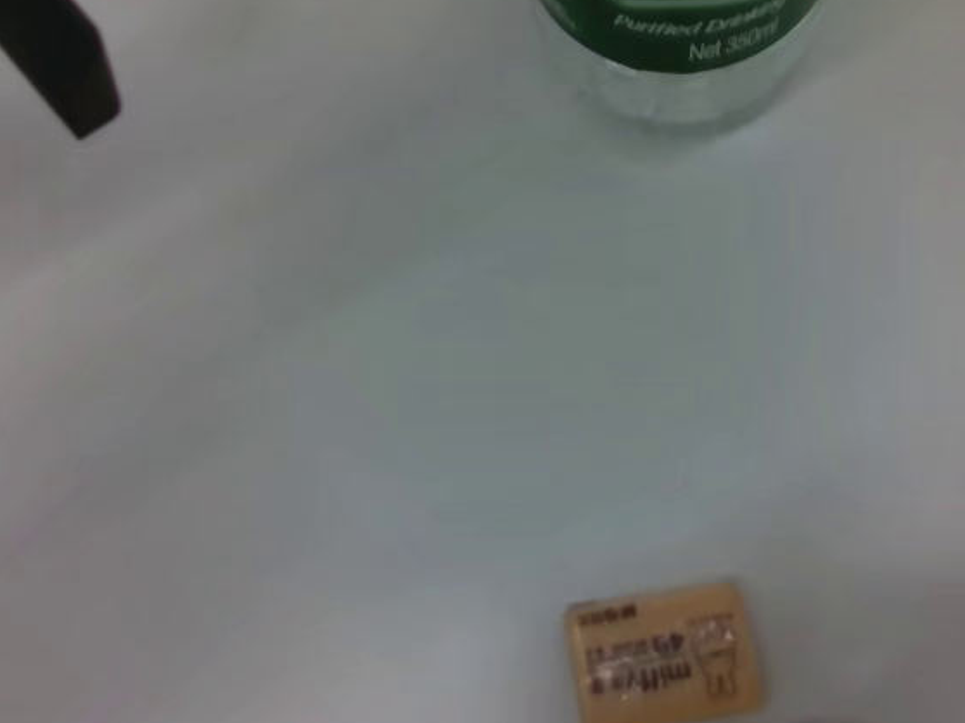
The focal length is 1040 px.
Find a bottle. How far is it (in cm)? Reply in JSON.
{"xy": [678, 21], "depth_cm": 17.7}
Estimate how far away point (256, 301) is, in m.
0.215
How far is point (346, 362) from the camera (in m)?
0.210
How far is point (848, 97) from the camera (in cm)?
21.8
